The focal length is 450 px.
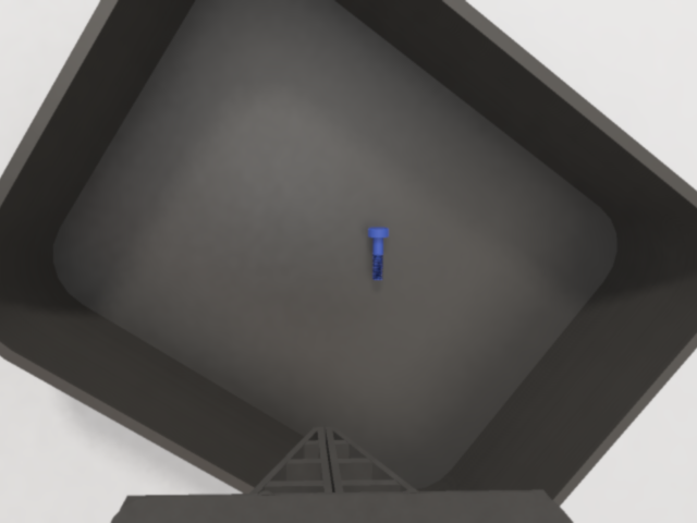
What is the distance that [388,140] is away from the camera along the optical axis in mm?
246

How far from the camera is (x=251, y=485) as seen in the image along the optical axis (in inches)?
7.88

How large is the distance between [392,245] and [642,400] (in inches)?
5.38

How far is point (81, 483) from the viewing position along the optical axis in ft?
0.857

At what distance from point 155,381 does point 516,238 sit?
215mm

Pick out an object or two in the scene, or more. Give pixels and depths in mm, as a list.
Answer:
- bin [256,254]: 247 mm
- bolt [378,250]: 248 mm

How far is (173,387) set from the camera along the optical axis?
0.227 m

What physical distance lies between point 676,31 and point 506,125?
110mm

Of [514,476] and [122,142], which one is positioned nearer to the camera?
[122,142]

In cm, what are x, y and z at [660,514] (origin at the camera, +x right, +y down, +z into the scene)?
(20.9, 17.1, 32.4)

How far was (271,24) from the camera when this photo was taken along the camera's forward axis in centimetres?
22.6

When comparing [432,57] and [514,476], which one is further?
[514,476]

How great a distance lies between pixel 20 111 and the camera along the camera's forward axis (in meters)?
0.217

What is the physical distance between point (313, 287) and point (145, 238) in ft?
0.320

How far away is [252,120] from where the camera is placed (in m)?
0.233

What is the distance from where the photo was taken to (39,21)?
0.211 m

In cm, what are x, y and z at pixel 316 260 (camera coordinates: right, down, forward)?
(-1.9, 0.0, 25.3)
